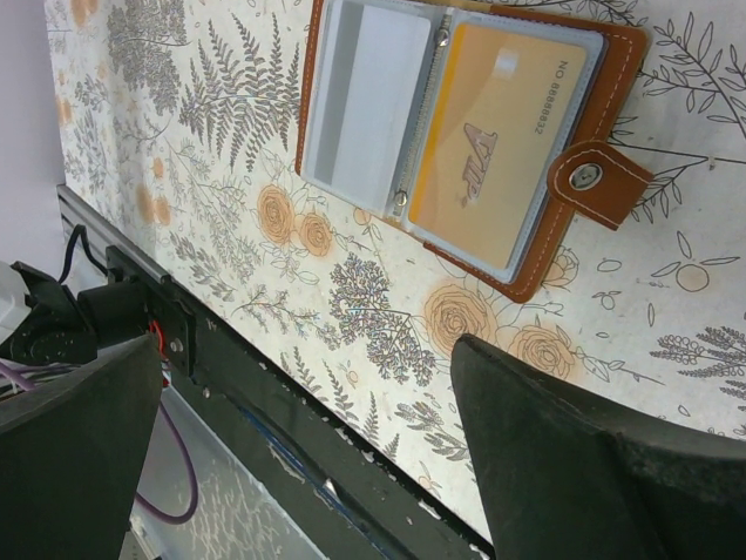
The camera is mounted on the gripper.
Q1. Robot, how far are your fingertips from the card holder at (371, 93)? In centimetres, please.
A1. Approx. 13.9 cm.

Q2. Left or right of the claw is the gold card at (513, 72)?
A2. Right.

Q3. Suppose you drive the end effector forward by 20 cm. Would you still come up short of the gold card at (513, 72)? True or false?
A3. False.

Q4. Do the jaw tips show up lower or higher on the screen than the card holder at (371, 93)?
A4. Lower.

